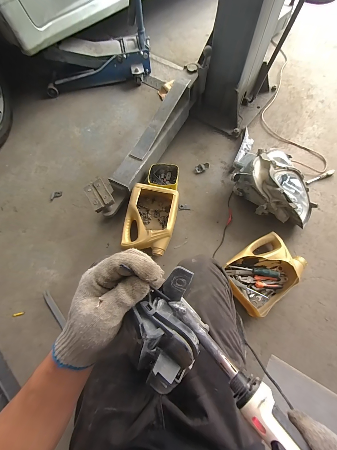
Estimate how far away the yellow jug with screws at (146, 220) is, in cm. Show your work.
Opposite edges: (156, 186), (143, 250)
True size: about 28.4 cm
Size in the image = sqrt((156 - 143)^2 + (250 - 186)^2) = 65 px
Focal length: about 190 px
Depth = focal length * true size / size in the image = 190 * 28.4 / 65 = 83.0 cm
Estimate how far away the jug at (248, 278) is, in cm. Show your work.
Opposite edges: (304, 258), (248, 314)
True size: about 30.4 cm
Size in the image = sqrt((304 - 248)^2 + (314 - 258)^2) = 79 px
Depth = focal length * true size / size in the image = 190 * 30.4 / 79 = 73.1 cm
